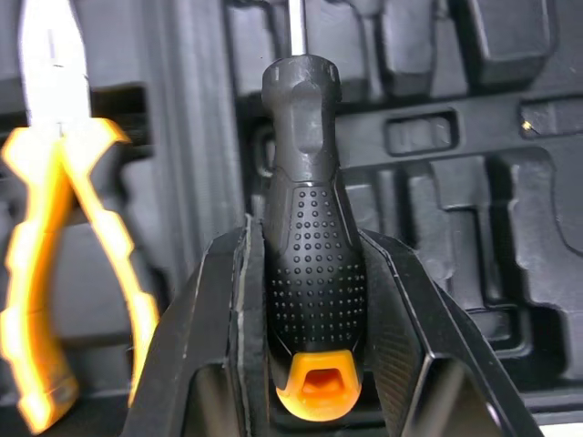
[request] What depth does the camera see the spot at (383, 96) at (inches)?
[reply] Roughly 4.6 inches.
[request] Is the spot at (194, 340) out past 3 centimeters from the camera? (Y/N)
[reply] Y.
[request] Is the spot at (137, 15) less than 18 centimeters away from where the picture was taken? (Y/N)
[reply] Y.
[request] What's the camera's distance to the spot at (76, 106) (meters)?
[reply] Around 0.117 meters.
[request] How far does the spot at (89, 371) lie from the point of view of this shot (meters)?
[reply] I'd estimate 0.132 meters.
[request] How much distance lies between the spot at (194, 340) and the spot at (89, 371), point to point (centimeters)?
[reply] It's about 10.3 centimeters.
